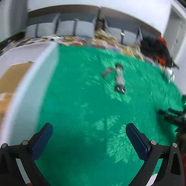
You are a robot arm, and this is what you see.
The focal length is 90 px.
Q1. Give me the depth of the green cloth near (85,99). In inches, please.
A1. 10.4 inches

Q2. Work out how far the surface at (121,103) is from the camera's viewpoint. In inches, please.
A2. 11.0 inches

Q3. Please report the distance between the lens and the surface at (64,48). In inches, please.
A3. 19.9 inches

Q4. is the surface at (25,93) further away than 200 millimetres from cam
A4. nope

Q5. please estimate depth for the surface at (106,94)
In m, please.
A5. 0.296 metres

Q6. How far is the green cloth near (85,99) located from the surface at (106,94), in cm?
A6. 7.9 centimetres

